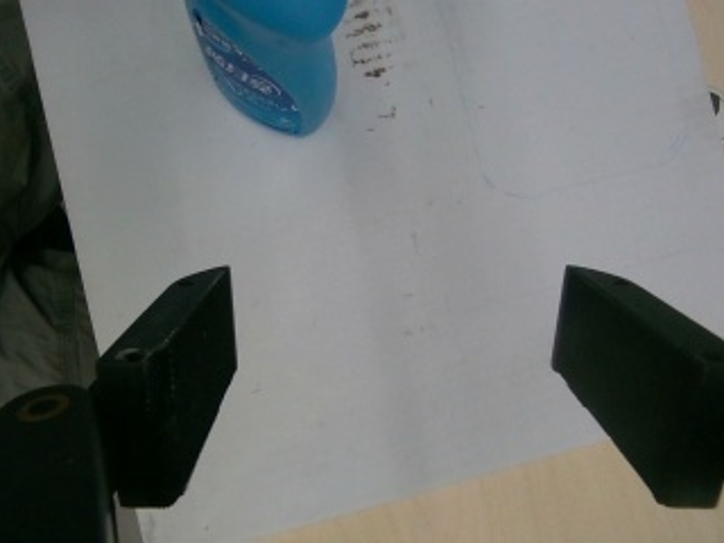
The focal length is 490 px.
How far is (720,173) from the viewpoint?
0.39 m

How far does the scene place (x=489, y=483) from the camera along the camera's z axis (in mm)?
366

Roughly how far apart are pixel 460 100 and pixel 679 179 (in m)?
0.18

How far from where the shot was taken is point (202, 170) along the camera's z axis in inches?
13.67

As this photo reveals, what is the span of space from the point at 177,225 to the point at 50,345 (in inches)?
7.45

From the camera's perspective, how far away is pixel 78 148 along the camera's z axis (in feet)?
1.11

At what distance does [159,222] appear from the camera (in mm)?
342

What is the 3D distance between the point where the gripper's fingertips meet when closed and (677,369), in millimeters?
58

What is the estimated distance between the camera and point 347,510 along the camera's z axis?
0.35 metres

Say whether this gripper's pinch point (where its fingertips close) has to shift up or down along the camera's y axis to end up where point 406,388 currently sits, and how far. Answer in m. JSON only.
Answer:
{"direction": "down", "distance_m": 0.078}

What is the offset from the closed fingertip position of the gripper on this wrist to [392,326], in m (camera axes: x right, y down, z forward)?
(0.016, 0.034, 0.246)

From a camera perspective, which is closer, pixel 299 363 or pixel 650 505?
pixel 299 363

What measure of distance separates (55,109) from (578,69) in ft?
1.27

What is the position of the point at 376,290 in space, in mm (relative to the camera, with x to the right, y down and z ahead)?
(11, 14, 358)

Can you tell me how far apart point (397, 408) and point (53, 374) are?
304mm

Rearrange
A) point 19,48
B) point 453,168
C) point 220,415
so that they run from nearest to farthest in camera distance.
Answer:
point 220,415 < point 453,168 < point 19,48

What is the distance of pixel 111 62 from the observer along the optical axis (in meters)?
0.34

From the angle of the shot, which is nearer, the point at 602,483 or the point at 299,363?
the point at 299,363

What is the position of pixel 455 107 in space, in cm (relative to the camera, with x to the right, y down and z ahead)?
(7.0, -12.3, 37.1)

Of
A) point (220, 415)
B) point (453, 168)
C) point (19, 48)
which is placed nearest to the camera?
point (220, 415)

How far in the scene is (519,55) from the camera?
0.38 metres

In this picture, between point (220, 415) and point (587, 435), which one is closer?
point (220, 415)

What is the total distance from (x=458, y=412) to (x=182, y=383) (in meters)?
0.31

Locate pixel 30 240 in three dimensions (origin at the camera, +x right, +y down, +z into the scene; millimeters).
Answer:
(-348, -32, 505)

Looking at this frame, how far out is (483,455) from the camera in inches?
14.35

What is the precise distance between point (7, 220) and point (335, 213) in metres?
0.36

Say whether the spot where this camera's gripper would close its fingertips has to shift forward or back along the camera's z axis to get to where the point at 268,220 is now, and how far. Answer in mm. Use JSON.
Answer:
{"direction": "forward", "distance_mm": 239}
